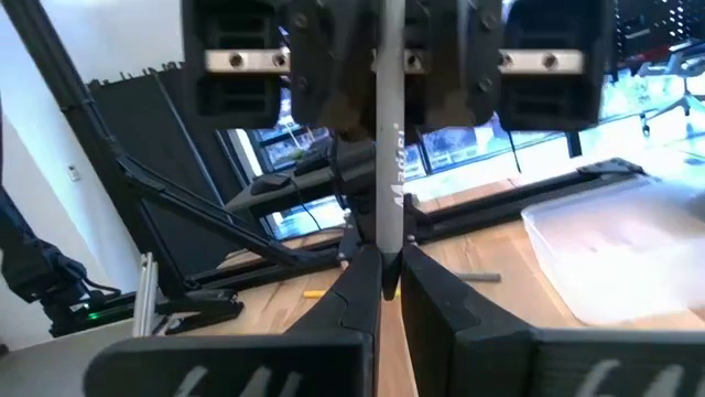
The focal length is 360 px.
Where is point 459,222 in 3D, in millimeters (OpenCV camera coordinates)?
(147, 34, 524)

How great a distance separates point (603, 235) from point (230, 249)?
66.0cm

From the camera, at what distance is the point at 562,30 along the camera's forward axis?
12.9 centimetres

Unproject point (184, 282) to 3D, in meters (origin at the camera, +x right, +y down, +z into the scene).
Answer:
(-0.293, 0.140, 0.593)

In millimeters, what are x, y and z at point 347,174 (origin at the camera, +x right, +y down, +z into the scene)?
(-17, -33, 496)

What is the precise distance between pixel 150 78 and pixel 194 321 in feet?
9.963

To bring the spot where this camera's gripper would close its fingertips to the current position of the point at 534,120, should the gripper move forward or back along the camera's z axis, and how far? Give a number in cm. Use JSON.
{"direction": "forward", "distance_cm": 2.8}

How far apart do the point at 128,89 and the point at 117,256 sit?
1329mm

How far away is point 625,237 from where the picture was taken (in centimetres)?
38.3

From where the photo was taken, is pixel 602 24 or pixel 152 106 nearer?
pixel 602 24

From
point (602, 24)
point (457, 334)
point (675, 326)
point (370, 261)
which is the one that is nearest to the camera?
point (457, 334)

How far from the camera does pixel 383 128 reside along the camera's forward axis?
105 millimetres

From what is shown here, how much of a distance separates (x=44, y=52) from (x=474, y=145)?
10.861ft

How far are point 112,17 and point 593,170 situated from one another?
3.549 m

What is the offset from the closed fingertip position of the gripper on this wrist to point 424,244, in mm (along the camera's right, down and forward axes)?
(85, 48, 419)

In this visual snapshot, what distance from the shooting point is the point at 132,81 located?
2.863m

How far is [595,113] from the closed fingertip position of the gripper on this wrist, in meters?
0.093

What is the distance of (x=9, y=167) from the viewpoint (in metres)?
2.283

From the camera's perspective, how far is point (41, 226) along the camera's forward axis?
240.1 cm

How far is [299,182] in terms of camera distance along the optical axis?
919 millimetres

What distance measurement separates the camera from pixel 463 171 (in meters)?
3.365

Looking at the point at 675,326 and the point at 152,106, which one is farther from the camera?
the point at 152,106

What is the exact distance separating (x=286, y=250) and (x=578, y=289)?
0.404 metres

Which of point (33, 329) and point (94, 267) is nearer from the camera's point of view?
point (94, 267)

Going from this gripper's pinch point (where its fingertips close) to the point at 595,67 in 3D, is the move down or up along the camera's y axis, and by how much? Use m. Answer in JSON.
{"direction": "up", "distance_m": 0.066}

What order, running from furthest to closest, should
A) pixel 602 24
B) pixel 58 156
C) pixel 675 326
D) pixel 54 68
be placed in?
1. pixel 58 156
2. pixel 54 68
3. pixel 675 326
4. pixel 602 24

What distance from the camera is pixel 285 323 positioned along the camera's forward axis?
451 millimetres
